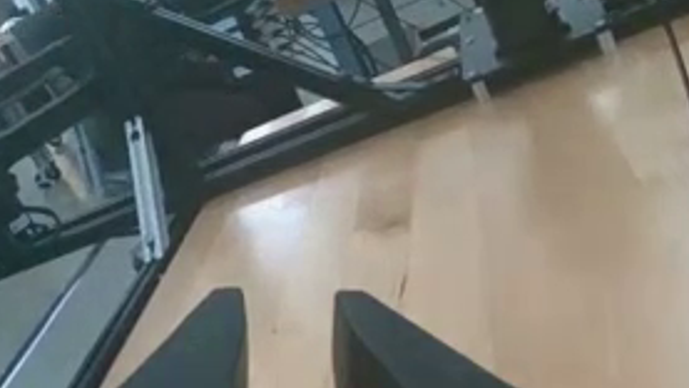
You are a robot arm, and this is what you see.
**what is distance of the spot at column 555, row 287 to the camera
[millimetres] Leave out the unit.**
441

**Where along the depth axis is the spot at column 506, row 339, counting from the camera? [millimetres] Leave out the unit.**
418

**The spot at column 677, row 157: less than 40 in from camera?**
Yes.

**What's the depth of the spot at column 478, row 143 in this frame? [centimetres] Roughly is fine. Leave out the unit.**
65

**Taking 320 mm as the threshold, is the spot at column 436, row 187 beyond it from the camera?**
Yes.

